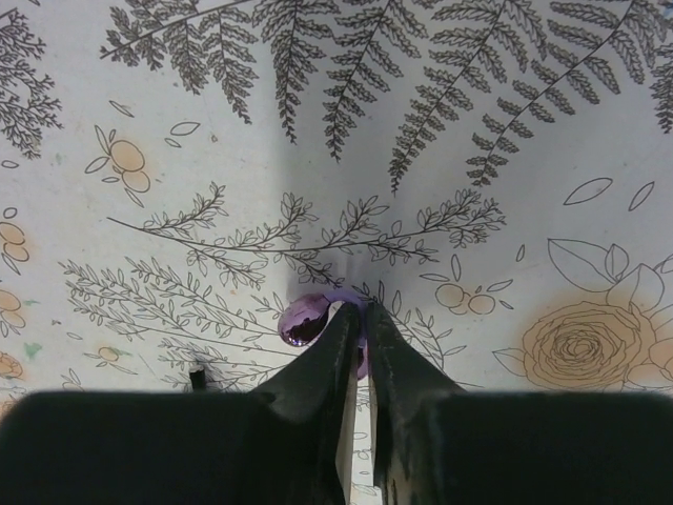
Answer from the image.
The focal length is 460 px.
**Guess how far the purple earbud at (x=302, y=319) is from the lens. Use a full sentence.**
The distance between the lens and the purple earbud at (x=302, y=319) is 0.154 m.

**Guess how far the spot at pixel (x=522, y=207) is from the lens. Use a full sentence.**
The distance between the lens and the spot at pixel (x=522, y=207) is 0.121 m.

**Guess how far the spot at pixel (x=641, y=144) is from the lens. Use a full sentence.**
The distance between the lens and the spot at pixel (x=641, y=144) is 0.106 m.

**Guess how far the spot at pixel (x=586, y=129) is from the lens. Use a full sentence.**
The distance between the lens and the spot at pixel (x=586, y=129) is 0.106 m.

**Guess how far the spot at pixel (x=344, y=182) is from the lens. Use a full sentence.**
The distance between the lens and the spot at pixel (x=344, y=182) is 0.127 m.

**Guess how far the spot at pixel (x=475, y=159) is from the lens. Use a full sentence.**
The distance between the lens and the spot at pixel (x=475, y=159) is 0.116 m.

